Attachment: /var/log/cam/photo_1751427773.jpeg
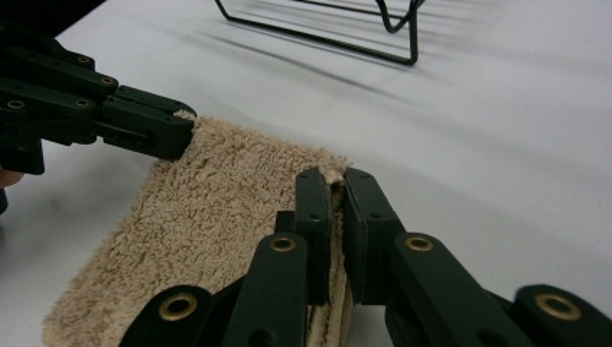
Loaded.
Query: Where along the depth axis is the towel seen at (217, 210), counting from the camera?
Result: 0.152 m
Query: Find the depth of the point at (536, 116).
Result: 0.149 m
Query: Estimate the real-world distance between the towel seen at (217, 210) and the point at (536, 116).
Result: 0.160 m
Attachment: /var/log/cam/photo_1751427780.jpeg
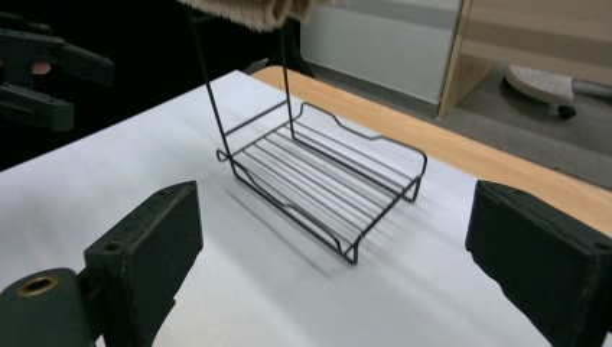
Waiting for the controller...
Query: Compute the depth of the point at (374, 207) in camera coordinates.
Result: 0.353 m
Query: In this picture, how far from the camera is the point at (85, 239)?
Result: 0.350 m
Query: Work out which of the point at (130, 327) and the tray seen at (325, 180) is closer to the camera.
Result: the point at (130, 327)
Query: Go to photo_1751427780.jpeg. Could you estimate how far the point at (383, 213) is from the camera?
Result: 0.293 m
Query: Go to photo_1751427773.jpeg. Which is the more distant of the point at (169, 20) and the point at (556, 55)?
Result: the point at (169, 20)
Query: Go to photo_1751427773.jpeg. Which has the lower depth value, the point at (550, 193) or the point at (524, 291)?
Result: the point at (524, 291)
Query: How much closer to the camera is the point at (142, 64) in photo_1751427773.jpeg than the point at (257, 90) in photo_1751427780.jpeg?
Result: 0.276 m
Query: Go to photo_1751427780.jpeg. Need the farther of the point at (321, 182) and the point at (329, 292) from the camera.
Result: the point at (321, 182)
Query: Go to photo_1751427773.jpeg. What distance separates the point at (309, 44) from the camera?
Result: 0.236 m
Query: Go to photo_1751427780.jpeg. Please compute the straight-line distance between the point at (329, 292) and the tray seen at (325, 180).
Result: 0.147 m
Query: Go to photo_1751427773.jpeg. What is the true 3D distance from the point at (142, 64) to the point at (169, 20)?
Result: 0.070 m
